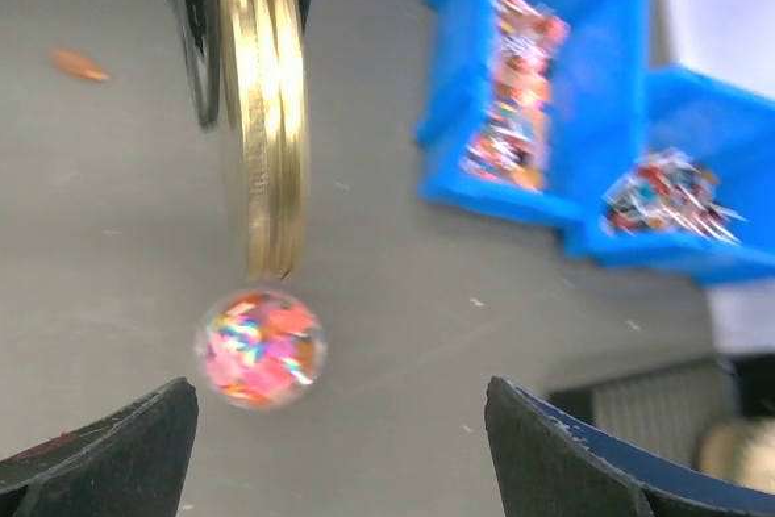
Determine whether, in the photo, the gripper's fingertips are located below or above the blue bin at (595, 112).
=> The gripper's fingertips appear below the blue bin at (595, 112) in the photo.
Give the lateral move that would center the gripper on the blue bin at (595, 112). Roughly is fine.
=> Approximately 22 cm to the right.
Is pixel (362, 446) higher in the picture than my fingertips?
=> No.
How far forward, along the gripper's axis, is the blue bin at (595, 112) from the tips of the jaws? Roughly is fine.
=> Estimated 34 cm.
